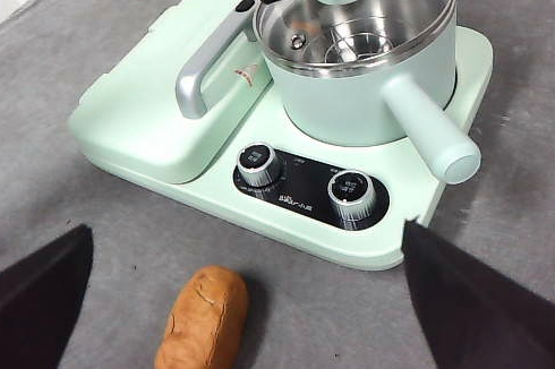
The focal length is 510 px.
Q1. From the wrist camera view, how far is the closed griddle cover at (148, 113) from the fingertips? Answer in cm.
A1. approx 37.5 cm

Q2. Would the gripper still be short of the small mint-green steamer at (363, 102) after advancing 55 cm in the direction it points? Write 1 for yes and 0 for no.
A2. 0

Q3. How far laterally do the gripper fingers have to travel to be aligned with the small mint-green steamer at (363, 102)? Answer in cm.
A3. Estimate: 8.6 cm to the right.

Q4. How do I reposition the tool tip sideways and up or down so it's aimed at the oval orange-brown potato at (205, 326)? Answer in cm.
A4. That's 3.0 cm to the left and 19.9 cm down.

Q5. Along the gripper's axis, how far is the oval orange-brown potato at (205, 326) ahead of the jaws? Answer in cm.
A5. Estimated 18.2 cm.

